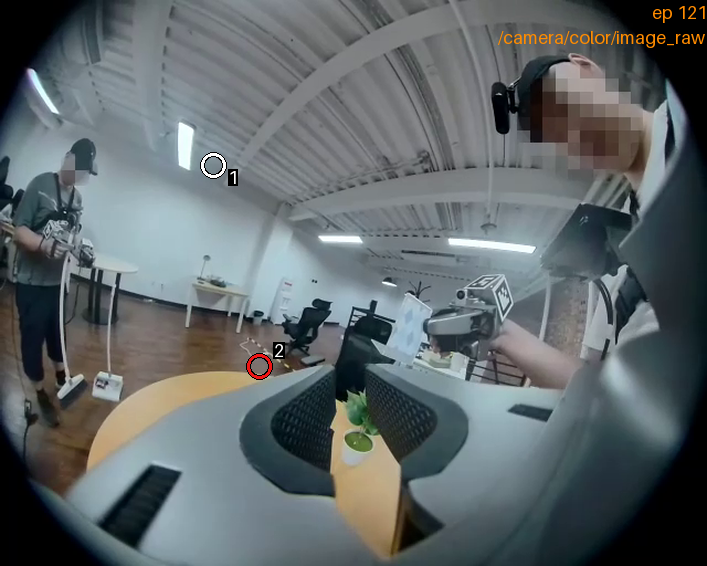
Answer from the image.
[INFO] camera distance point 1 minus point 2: 47 centimeters
